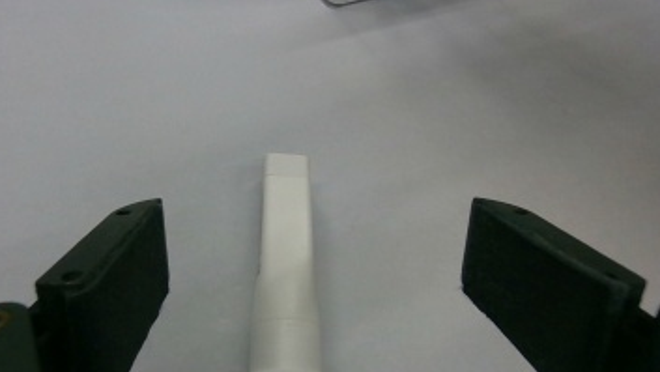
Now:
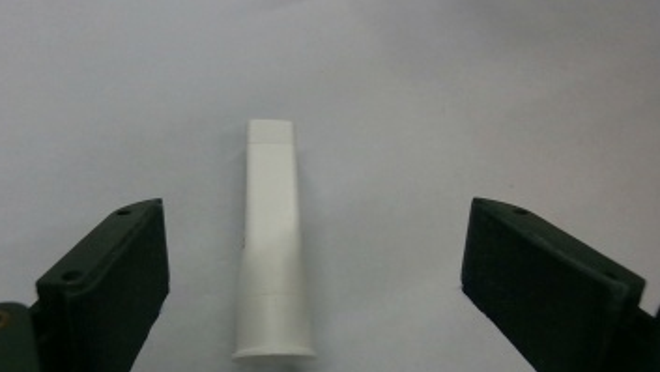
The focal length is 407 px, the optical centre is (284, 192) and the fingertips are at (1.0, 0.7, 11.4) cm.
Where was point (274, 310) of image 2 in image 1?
[287, 334]
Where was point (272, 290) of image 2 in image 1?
[285, 315]
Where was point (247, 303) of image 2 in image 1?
[261, 327]
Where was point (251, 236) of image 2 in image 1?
[266, 263]
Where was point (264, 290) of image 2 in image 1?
[278, 315]
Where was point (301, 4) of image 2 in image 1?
[317, 48]
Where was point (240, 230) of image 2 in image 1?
[255, 258]
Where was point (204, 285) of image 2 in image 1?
[219, 309]
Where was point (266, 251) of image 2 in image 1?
[280, 277]
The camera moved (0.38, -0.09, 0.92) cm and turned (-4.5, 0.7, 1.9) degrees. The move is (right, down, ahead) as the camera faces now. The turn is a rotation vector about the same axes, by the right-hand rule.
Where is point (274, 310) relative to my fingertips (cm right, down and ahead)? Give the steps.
Match in image 1: (287, 334)
Lens distortion: small
Without the rotation = (287, 334) rotated by (4.5, -0.7, -1.9) degrees = (286, 299)
Parallax in x = 286 - 274 = 12 px
Pixels from centre = 286 - 284 = 2 px
Depth = (focal length · move right - pixels from centre · move ahead) / parallax = (407 · 0.38 - 2 · 0.92) / 12 = (154.66 - 1.84) / 12 = 152.82 / 12 = 12.7 cm
Right of the camera = (x - centre x) · depth / focal length = (274 - 284) · 12.7 / 407 = -0.3 cm
Down from the camera = (y - centre y) · depth / focal length = (310 - 192) · 12.7 / 407 = 3.7 cm
From the fingertips = (right, down, depth) - fingertips = (-0.3, 3.7, 12.7) - (1.0, 0.7, 11.4) = (-1.3, 3.0, 1.3) cm
If I closed now, would that point be between the fingertips? no
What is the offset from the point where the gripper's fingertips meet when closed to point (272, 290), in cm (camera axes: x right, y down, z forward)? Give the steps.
Match in image 1: (285, 315)
Lens distortion: small
Without the rotation = (285, 315) rotated by (4.5, -0.7, -1.9) degrees = (284, 281)
Parallax in x = 284 - 272 = 12 px
Pixels from centre = 284 - 284 = 0 px
Depth = (focal length · move right - pixels from centre · move ahead) / parallax = (407 · 0.38 - 0 · 0.92) / 12 = (154.66 - 0) / 12 = 154.66 / 12 = 12.9 cm
Right of the camera = (x - centre x) · depth / focal length = (272 - 284) · 12.9 / 407 = -0.4 cm
Down from the camera = (y - centre y) · depth / focal length = (290 - 192) · 12.9 / 407 = 3.1 cm
From the fingertips = (right, down, depth) - fingertips = (-0.4, 3.1, 12.9) - (1.0, 0.7, 11.4) = (-1.4, 2.4, 1.5) cm
If I closed now, would that point be between the fingertips? no
